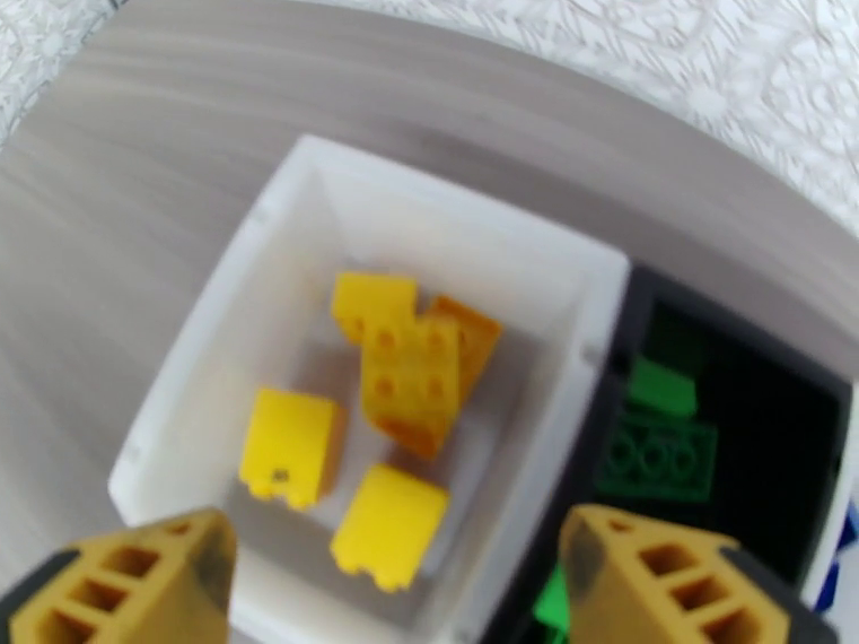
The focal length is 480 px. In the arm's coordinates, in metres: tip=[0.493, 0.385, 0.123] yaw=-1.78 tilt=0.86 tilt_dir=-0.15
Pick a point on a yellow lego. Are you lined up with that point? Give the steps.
Yellow lego: pixel (386, 530)
Spot straight below the gripper: (428, 516)
Gap right in the image ≈ -0.015 m
Gap up in the image ≈ -0.005 m
Image right, in the arm's axes = (cos(yaw), sin(yaw)) = (cos(-1.78), sin(-1.78)) = (-0.208, -0.978)
Image up, in the arm's axes = (-sin(yaw), cos(yaw)) = (0.978, -0.208)
Move = gap right · image right + gap up · image up = -0.015 · (-0.208, -0.978) + (-0.005) · (0.978, -0.208) = (-0.002, 0.016) m
Target = tip + move = (0.493, 0.385) + (-0.002, 0.016) = (0.491, 0.401) m
Distance to move = √((-0.002)² + 0.016²) = 0.016 m
Lined up (within 0.02 m)? 0.016 < 0.02, so yes
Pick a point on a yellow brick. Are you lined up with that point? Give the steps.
Yellow brick: pixel (365, 298)
Spot straight below the gripper: (428, 516)
Gap right in the image ≈ -0.023 m
Gap up in the image ≈ 0.084 m
Image right, in the arm's axes = (cos(yaw), sin(yaw)) = (cos(-1.78), sin(-1.78)) = (-0.208, -0.978)
Image up, in the arm's axes = (-sin(yaw), cos(yaw)) = (0.978, -0.208)
Move = gap right · image right + gap up · image up = -0.023 · (-0.208, -0.978) + 0.084 · (0.978, -0.208) = (0.087, 0.005) m
Target = tip + move = (0.493, 0.385) + (0.087, 0.005) = (0.580, 0.390) m
Distance to move = √(0.087² + 0.005²) = 0.087 m
Lined up (within 0.02 m)? 0.087 ≥ 0.02, so no
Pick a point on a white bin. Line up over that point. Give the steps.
White bin: pixel (340, 208)
Spot straight below the gripper: (428, 516)
Gap right in the image ≈ -0.030 m
Gap up in the image ≈ 0.113 m
Image right, in the arm's axes = (cos(yaw), sin(yaw)) = (cos(-1.78), sin(-1.78)) = (-0.208, -0.978)
Image up, in the arm's axes = (-sin(yaw), cos(yaw)) = (0.978, -0.208)
Move = gap right · image right + gap up · image up = -0.030 · (-0.208, -0.978) + 0.113 · (0.978, -0.208) = (0.117, 0.006) m
Target = tip + move = (0.493, 0.385) + (0.117, 0.006) = (0.610, 0.391) m
Distance to move = √(0.117² + 0.006²) = 0.117 m
Lined up before moving (within 0.02 m)? 0.117 ≥ 0.02, so no
